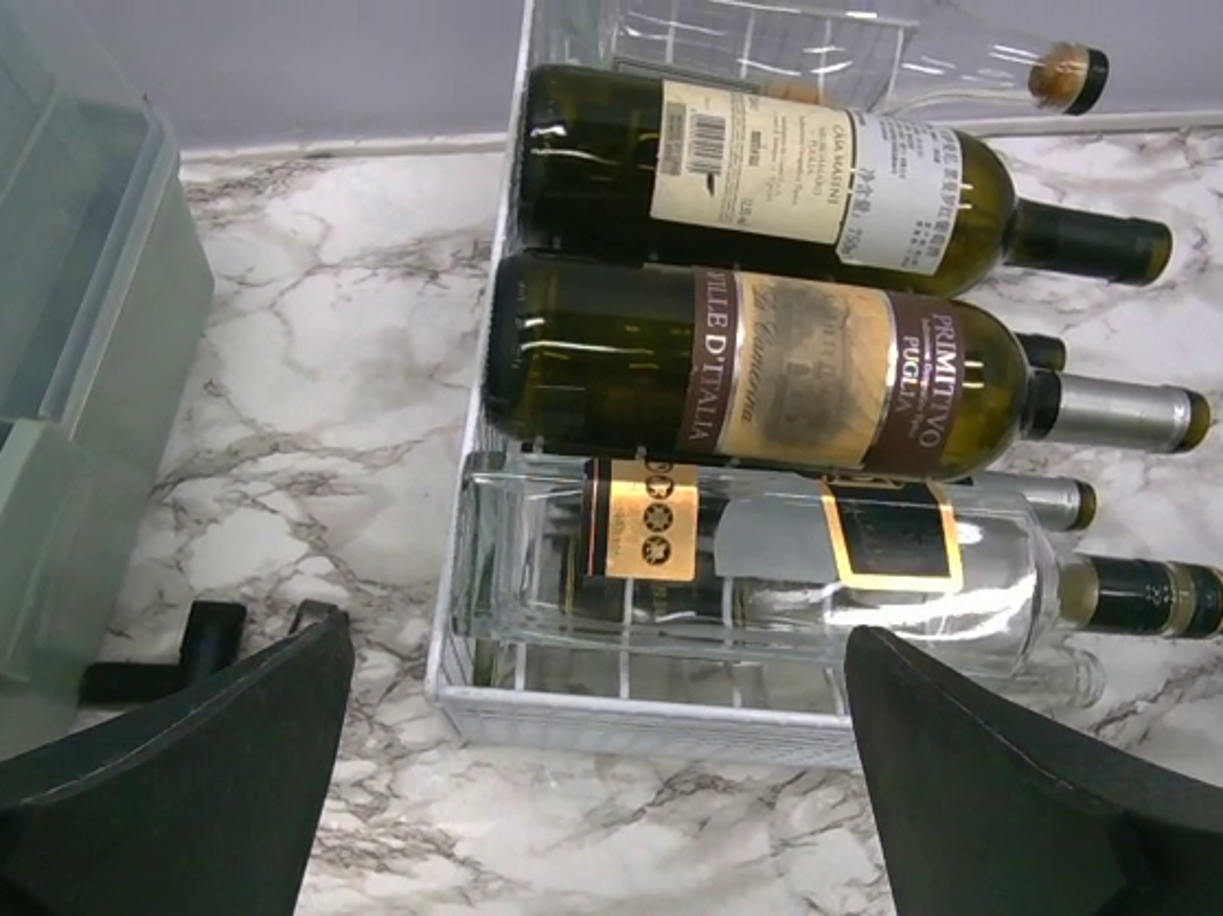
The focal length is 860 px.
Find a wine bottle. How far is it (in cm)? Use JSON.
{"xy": [676, 362], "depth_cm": 30.3}
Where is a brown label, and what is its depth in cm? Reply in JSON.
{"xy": [923, 404], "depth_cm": 31.2}
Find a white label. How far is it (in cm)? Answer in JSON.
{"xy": [904, 207], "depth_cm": 34.4}
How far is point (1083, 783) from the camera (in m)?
0.079
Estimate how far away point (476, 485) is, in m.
0.275
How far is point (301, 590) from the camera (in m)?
0.431
